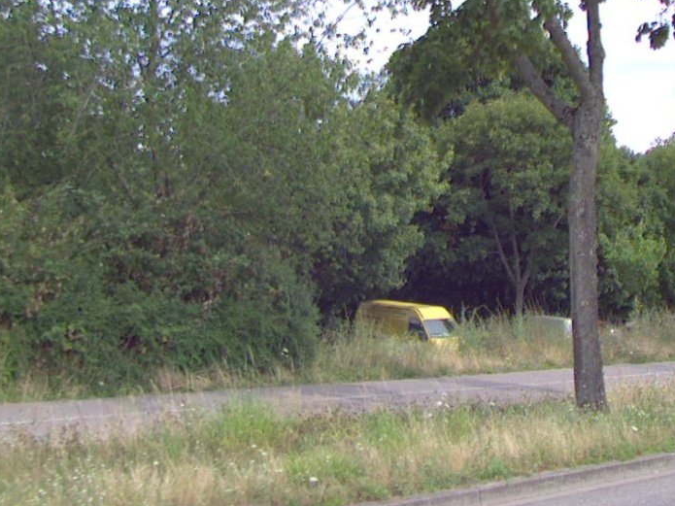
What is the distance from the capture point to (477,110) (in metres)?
41.6

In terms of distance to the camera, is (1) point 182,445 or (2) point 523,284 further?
(2) point 523,284

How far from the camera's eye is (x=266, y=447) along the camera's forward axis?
7.94 m

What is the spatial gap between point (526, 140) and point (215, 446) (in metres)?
33.6

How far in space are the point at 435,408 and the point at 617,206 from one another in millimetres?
32927

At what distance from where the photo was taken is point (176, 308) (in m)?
14.2

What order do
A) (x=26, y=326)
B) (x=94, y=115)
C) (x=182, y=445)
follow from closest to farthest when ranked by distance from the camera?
(x=182, y=445) < (x=26, y=326) < (x=94, y=115)

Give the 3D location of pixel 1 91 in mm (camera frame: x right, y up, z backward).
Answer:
(-6286, 2882, -18091)

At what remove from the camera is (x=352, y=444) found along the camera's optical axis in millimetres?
8053

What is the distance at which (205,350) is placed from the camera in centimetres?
1423

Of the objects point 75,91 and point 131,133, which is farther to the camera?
point 131,133

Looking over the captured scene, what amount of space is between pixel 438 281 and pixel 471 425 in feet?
123

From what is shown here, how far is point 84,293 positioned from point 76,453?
6025mm

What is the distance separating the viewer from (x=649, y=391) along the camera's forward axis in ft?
36.7

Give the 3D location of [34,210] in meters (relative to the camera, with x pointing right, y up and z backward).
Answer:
(-4.62, 0.61, -14.65)

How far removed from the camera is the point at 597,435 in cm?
920

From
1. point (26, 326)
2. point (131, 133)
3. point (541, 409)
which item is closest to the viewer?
point (541, 409)

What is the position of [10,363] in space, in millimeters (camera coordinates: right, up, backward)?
(-4185, -1364, -12195)

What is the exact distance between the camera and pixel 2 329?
1236 centimetres

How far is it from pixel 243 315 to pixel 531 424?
20.4 feet

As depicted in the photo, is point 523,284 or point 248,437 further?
point 523,284

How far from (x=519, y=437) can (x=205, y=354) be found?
6593mm

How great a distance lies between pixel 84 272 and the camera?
13.5m
